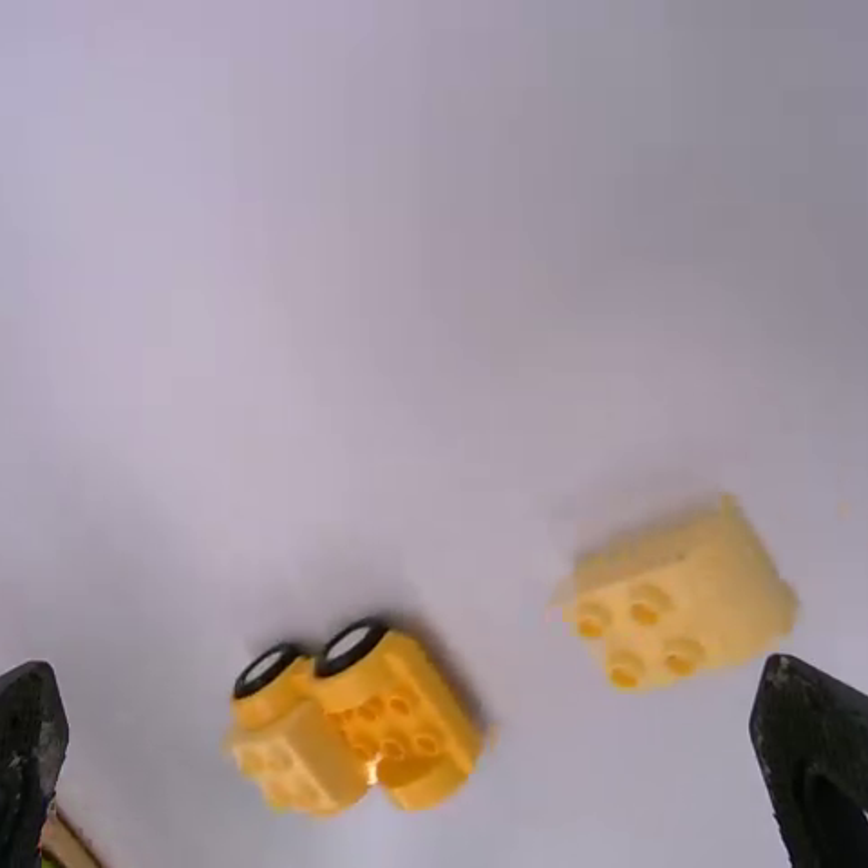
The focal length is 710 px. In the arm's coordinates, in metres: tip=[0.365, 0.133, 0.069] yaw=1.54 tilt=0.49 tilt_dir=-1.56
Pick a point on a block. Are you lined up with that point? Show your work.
Block: at (682, 597)
Spot straight below the gripper: (606, 411)
Offset right in the image: about 0.027 m
Offset up in the image: about -0.035 m
Image right, in the arm's axes = (cos(yaw), sin(yaw)) = (cos(1.54), sin(1.54)) = (0.031, 1.000)
Image up, in the arm's axes = (-sin(yaw), cos(yaw)) = (-1.000, 0.031)
Move = offset right * image right + offset up * image up = 0.027 * (0.031, 1.000) + (-0.035) * (-1.000, 0.031) = (0.036, 0.026) m
New position = tip + move = (0.365, 0.133) + (0.036, 0.026) = (0.401, 0.159) m
Distance to move = sqrt(0.036^2 + 0.026^2) = 0.044 m
Lined up (within 0.02 m)? 0.044 >= 0.02, so no
